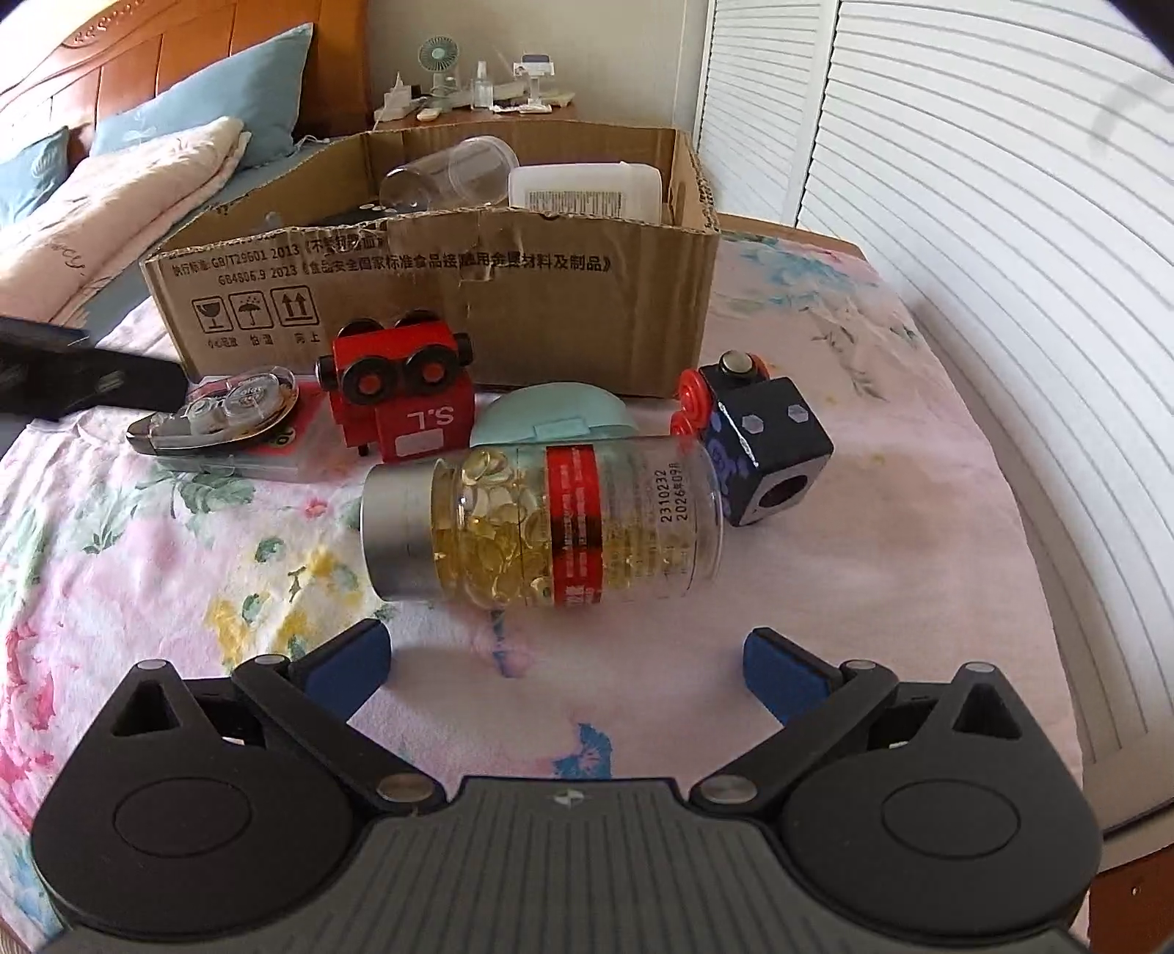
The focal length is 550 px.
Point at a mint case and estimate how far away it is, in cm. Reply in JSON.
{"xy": [551, 423], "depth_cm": 18.1}
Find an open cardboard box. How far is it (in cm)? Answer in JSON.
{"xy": [514, 294], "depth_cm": 18.4}
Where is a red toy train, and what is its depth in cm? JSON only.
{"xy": [400, 397], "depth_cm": 17.4}
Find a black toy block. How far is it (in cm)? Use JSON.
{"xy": [764, 441], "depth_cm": 14.4}
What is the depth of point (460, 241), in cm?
17.0
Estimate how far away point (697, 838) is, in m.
0.05
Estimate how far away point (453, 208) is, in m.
0.29
